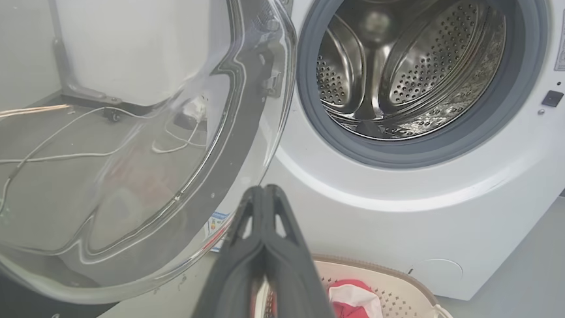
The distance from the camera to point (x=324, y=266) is 57.8 cm.
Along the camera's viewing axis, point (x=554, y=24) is 41.4 cm out.
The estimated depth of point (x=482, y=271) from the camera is 63.7 cm.
